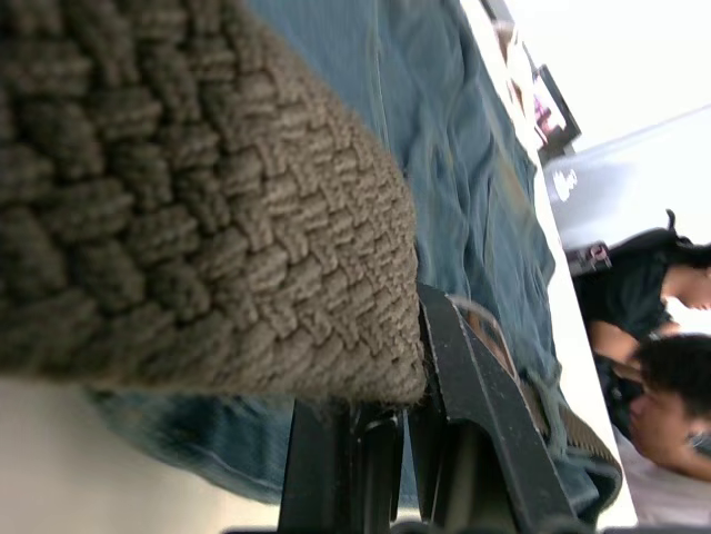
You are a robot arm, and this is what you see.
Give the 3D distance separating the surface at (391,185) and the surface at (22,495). approx. 9.0 cm
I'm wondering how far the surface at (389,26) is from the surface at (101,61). approx. 28.6 cm
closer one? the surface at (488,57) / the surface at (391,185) the surface at (391,185)
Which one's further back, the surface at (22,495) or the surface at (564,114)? the surface at (564,114)
